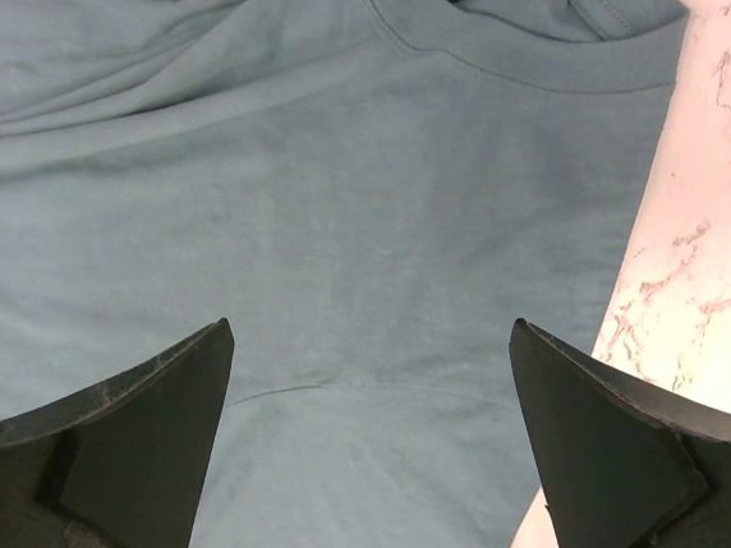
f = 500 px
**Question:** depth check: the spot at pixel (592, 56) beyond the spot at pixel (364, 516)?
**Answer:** No

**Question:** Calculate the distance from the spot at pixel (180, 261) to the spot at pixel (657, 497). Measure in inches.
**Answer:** The spot at pixel (657, 497) lies at a distance from the spot at pixel (180, 261) of about 10.7 inches.

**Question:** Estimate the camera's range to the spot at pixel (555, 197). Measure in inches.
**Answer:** The spot at pixel (555, 197) appears at a camera distance of 9.0 inches.

